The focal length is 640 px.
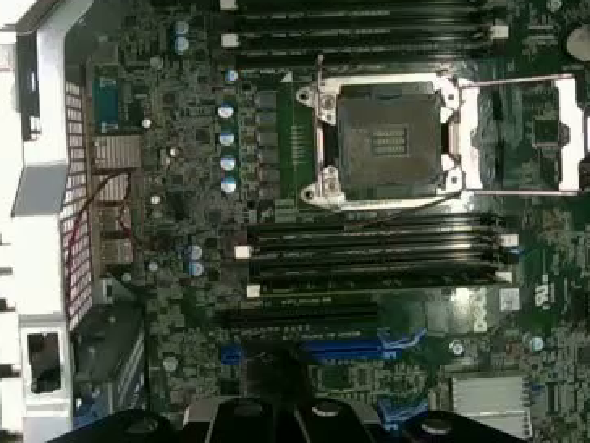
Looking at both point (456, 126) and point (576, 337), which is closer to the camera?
point (456, 126)

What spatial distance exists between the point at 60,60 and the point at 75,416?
0.401ft

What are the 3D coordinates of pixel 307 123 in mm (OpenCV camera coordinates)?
(7, -55, 357)

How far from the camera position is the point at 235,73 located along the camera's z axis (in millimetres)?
344

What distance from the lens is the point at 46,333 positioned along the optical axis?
0.21 meters

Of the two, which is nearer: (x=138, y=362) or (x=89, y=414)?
(x=89, y=414)

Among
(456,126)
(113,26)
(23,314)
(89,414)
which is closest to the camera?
(23,314)

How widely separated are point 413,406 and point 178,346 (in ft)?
0.46

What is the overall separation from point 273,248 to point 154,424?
25.7cm

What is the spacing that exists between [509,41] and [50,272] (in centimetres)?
28.5

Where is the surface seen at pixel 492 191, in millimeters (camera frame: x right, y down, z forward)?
(110, -17, 367)

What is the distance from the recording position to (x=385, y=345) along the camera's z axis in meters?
0.37

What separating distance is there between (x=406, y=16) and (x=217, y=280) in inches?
7.19

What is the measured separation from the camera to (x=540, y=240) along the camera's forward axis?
38.0cm

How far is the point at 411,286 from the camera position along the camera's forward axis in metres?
0.37

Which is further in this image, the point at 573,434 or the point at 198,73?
the point at 573,434

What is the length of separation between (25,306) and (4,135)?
0.200 feet

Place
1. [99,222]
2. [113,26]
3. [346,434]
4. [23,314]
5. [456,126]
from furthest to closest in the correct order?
[456,126] → [99,222] → [113,26] → [23,314] → [346,434]

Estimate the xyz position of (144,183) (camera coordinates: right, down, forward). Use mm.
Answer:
(-84, -21, 350)

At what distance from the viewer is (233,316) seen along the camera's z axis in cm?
36.4

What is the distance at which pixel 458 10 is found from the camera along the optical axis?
356mm

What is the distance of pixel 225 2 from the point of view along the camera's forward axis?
0.33 metres

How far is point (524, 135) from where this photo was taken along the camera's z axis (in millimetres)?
372
